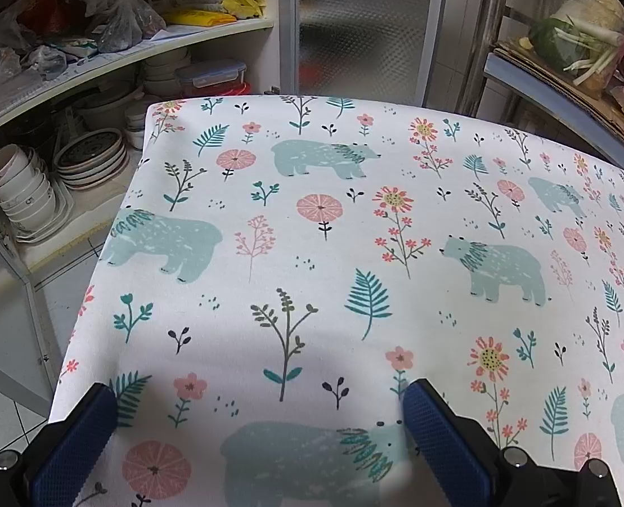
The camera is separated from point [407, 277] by 15.1 centimeters.
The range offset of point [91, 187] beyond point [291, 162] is 56.0 centimeters.
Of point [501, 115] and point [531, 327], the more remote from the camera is point [501, 115].
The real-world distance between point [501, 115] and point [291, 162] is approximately 57.8 centimeters.
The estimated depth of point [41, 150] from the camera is 74.5 centimeters.
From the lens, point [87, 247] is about 71.3 centimeters away.
